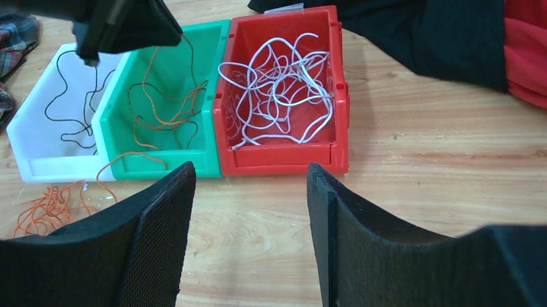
Drag the white plastic bin at 55,160 horizontally toward the nearest side edge of the frame. Which of its sides is at the back, left or right?

right

Swinging the camera to the left, is the white plastic bin at 55,160 lost from view earlier or later than the middle of the current shot?

later

